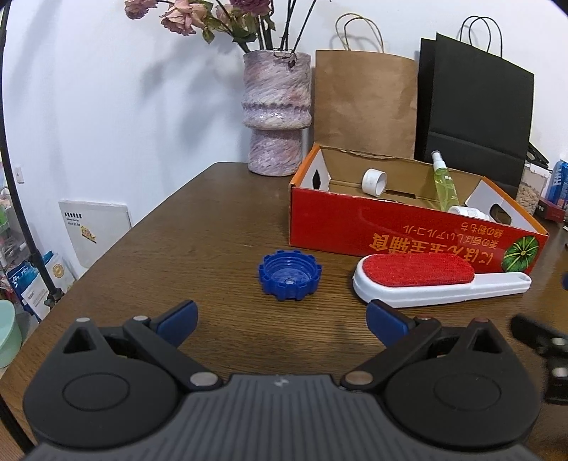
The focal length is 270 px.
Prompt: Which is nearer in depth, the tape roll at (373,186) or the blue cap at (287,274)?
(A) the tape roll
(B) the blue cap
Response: B

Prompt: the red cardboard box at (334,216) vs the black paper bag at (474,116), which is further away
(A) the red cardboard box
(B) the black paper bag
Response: B

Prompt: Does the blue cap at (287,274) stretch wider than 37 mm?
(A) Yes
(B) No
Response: A

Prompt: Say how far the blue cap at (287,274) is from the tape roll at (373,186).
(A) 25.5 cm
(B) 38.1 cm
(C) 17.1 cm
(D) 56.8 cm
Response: A

